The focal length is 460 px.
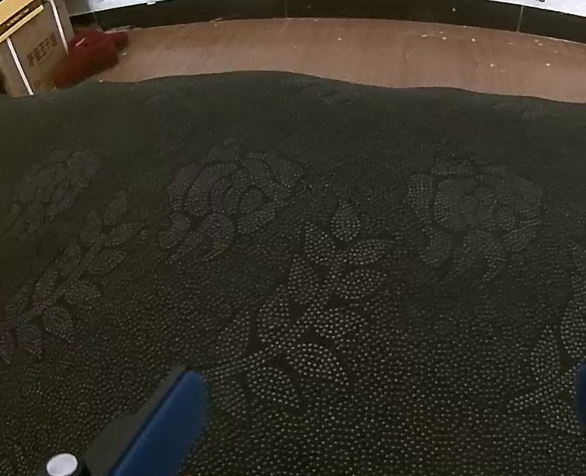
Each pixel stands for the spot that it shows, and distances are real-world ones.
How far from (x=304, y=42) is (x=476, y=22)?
0.571m

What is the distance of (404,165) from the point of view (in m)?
0.301

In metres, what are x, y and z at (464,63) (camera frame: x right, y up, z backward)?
(0.472, 0.508, -1.172)

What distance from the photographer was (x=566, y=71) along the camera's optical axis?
112.4cm

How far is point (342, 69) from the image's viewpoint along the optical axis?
3.955 feet

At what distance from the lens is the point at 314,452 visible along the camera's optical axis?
0.631ft

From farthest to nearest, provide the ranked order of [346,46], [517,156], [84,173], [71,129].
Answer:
1. [346,46]
2. [71,129]
3. [84,173]
4. [517,156]

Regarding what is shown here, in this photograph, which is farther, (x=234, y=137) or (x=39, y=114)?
(x=39, y=114)

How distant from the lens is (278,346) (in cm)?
23.0

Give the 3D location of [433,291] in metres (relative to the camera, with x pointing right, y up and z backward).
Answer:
(0.075, -0.029, -0.237)

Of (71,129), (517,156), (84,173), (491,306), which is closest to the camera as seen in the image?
(491,306)

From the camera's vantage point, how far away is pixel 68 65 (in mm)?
1344

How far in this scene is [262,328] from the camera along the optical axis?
0.779 ft

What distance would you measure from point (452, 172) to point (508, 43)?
124.7 centimetres

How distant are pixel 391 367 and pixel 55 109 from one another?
1.347 feet

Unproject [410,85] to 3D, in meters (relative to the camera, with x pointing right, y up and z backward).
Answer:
(0.296, 0.404, -1.119)

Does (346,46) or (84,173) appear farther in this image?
(346,46)

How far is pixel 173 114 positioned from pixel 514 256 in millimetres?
292

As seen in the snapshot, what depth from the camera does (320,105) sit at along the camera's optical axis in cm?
35.5

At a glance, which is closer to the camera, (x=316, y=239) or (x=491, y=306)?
(x=491, y=306)

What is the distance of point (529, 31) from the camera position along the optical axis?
1257mm

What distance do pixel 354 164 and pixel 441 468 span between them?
202mm

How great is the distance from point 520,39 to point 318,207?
135.7cm
